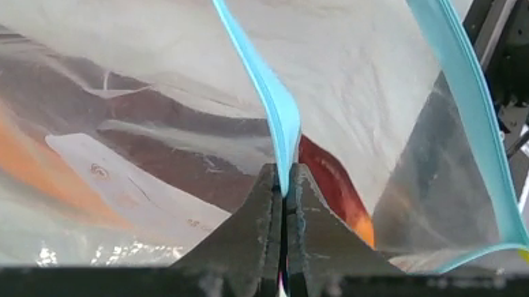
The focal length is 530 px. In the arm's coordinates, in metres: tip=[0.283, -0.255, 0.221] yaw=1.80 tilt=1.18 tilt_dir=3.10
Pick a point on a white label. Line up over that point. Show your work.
White label: at (169, 217)
Spot straight below the gripper: (108, 205)
Offset right in the image ≈ 0.033 m
Offset up in the image ≈ -0.007 m
Image right, in the arm's axes = (cos(yaw), sin(yaw)) = (cos(1.80), sin(1.80)) = (-0.227, 0.974)
Image up, in the arm's axes = (-sin(yaw), cos(yaw)) = (-0.974, -0.227)
Move = offset right × image right + offset up × image up = 0.033 × (-0.227, 0.974) + (-0.007) × (-0.974, -0.227) = (-0.001, 0.034) m
Target = tip + move = (0.283, -0.255) + (-0.001, 0.034) = (0.282, -0.221) m
Distance to move = √((-0.001)² + 0.034²) = 0.034 m
Lined up before moving (within 0.02 m)? 0.034 ≥ 0.02, so no
